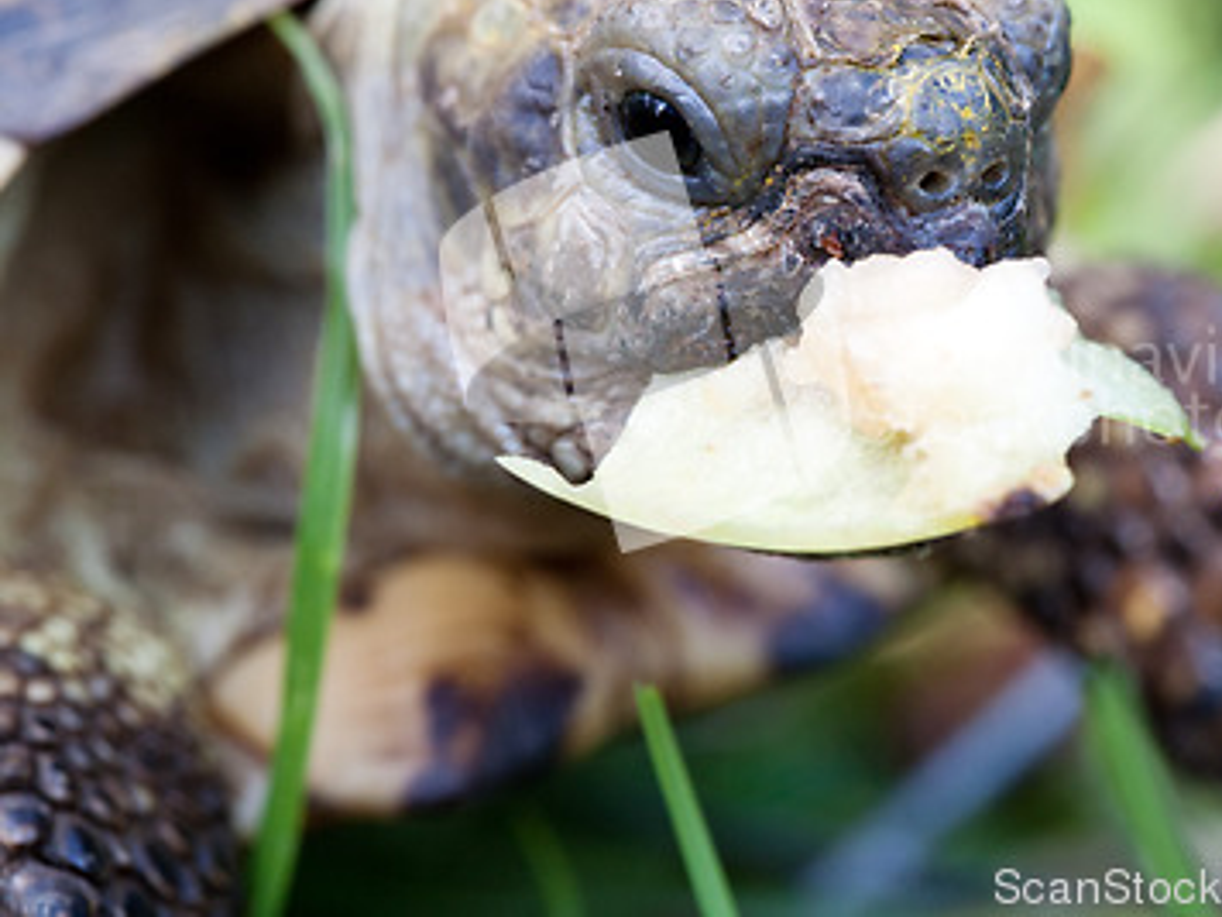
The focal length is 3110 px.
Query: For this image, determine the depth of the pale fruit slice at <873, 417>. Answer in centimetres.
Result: 13.8 centimetres, roughly.
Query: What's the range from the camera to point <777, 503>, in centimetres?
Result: Point <777, 503> sits about 14.0 centimetres away.
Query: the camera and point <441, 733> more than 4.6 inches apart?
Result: Yes.
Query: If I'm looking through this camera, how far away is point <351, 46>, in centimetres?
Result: It's about 17.1 centimetres away.
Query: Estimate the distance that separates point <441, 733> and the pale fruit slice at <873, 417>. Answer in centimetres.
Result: Roughly 5.0 centimetres.
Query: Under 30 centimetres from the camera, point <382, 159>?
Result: Yes.
